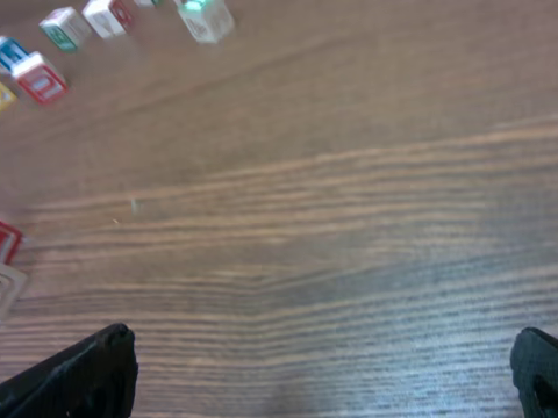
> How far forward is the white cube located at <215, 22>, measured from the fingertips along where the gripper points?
11.4 in.
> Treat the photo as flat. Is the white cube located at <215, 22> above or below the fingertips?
The white cube located at <215, 22> appears above the fingertips in the photo.
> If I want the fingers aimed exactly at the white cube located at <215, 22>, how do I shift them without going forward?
Move the gripper 4.1 in left and 3.2 in up.
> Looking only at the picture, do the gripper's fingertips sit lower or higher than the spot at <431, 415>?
The gripper's fingertips are higher in the picture.
